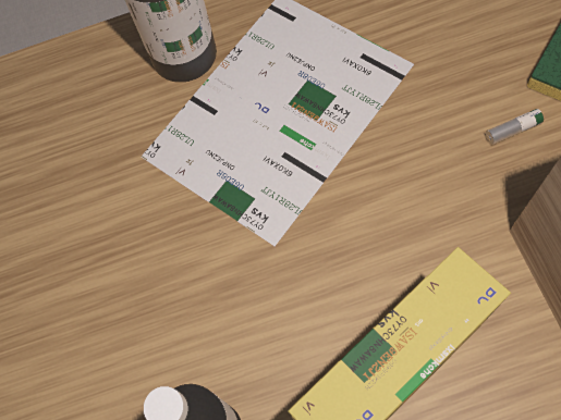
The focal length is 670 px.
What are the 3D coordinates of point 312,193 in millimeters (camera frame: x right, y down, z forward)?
(37, -20, 797)

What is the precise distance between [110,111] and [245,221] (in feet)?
0.79

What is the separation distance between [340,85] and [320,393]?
1.407 feet

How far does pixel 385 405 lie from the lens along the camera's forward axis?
0.55 meters

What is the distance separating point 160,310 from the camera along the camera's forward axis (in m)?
0.76

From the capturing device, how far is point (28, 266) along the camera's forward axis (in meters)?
0.79

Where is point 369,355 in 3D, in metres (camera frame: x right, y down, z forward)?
(0.076, 0.124, 0.570)

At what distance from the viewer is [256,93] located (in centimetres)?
85.7

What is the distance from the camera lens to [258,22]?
35.39 inches

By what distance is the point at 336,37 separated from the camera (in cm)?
88.0

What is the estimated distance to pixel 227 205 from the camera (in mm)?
800

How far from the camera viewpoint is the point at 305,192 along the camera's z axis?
79.9cm

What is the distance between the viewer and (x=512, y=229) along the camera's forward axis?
0.75 metres

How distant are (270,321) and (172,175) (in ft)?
0.73

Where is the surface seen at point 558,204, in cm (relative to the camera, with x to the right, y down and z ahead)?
(25.5, -0.5, 62.6)
